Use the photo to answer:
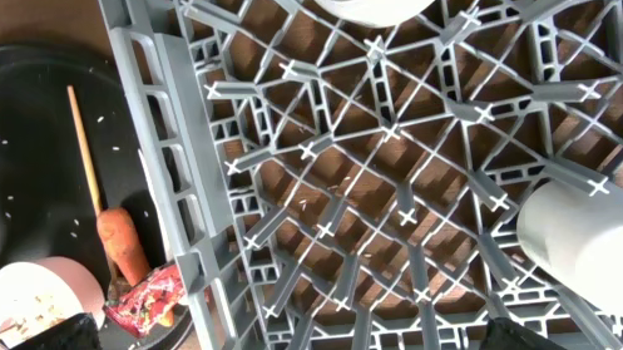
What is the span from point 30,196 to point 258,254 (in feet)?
0.86

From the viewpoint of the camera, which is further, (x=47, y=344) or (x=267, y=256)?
(x=267, y=256)

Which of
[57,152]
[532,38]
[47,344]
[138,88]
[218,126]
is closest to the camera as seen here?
[47,344]

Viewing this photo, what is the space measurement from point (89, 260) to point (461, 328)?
373mm

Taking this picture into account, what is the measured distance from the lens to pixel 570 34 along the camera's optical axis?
289mm

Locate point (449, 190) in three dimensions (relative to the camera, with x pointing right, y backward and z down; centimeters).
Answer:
(11.1, -33.5, 1.2)

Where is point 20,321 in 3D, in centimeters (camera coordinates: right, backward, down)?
(-30.9, -40.9, 15.6)

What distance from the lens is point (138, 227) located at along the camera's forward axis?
399 mm

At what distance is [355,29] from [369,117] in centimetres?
6.8

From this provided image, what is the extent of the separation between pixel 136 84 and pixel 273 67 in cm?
11.4

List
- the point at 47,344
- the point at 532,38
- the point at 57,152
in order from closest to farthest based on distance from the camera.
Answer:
the point at 47,344 → the point at 532,38 → the point at 57,152

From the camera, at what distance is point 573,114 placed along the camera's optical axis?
0.30m

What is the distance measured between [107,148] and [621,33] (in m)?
0.43

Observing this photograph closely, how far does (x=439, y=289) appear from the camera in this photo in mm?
349

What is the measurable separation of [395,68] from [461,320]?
216mm

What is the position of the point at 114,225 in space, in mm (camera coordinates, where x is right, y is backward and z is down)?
(-186, -373, 47)

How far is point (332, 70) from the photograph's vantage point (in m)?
0.33

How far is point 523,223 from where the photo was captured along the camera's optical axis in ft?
0.98

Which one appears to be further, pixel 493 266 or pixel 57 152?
pixel 57 152

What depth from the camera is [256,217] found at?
366 mm

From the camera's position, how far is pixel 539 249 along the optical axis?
272 millimetres

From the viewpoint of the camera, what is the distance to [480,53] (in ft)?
0.99

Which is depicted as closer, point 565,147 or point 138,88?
point 138,88
